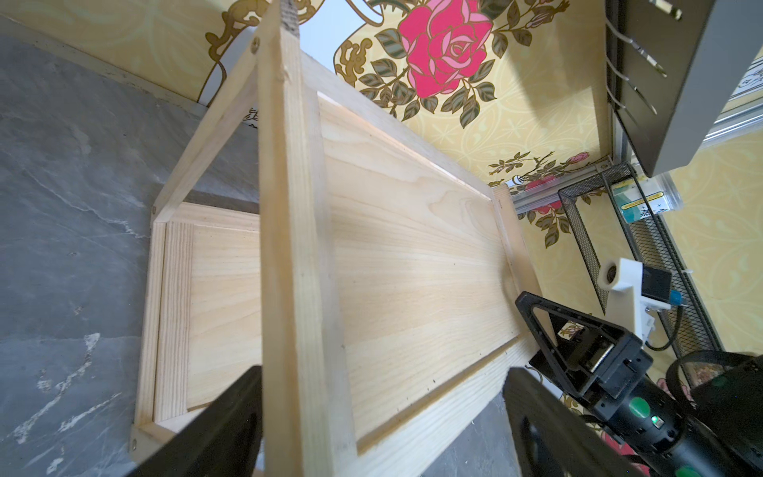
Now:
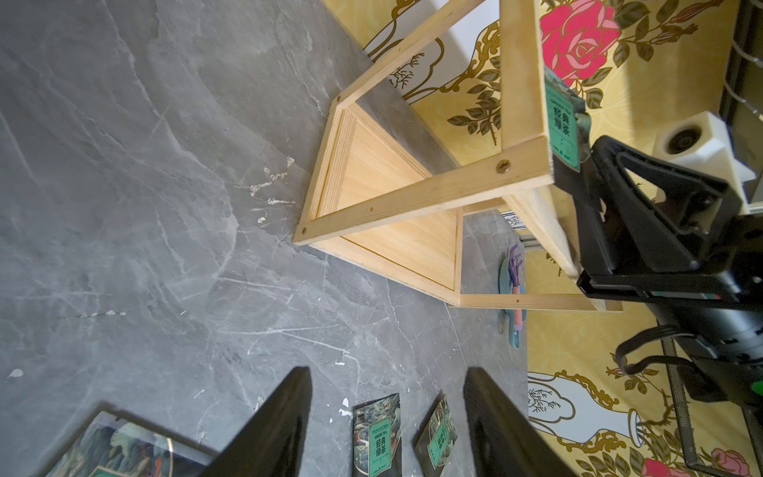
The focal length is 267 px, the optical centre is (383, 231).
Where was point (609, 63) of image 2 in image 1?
[491, 56]
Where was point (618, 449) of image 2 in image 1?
hidden
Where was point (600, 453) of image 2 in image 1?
hidden
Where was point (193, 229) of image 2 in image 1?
out of view
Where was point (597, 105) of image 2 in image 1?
[492, 97]
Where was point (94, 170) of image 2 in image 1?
out of view
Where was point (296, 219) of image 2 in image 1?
[128, 417]
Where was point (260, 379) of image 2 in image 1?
out of view
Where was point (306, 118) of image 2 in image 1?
[107, 259]
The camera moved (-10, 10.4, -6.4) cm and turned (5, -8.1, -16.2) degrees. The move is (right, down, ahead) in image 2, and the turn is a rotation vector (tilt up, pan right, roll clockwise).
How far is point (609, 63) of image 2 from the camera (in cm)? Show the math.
Same point in image 1: (491, 56)
Lens distortion: small, but non-square pixels can throw off triangulation
Depth by eye: about 38.7 cm
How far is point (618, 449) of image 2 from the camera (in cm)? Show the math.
Same point in image 1: hidden, so can't triangulate
Depth by eye: about 58.8 cm
